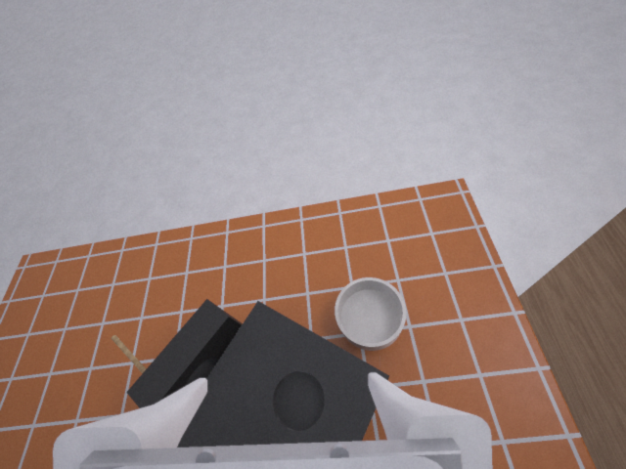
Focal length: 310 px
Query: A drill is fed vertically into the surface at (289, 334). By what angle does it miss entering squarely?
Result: 0 deg
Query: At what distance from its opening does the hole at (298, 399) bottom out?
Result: 0.007 m
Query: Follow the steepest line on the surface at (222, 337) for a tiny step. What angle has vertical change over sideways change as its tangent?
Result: 90 deg
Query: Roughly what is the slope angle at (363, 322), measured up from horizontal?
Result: 0 deg
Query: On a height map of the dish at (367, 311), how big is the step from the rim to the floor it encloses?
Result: 0.022 m
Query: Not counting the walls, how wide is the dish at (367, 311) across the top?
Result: 0.058 m
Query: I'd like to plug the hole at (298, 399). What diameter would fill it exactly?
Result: 0.037 m
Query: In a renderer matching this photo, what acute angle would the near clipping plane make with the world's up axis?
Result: 58 deg
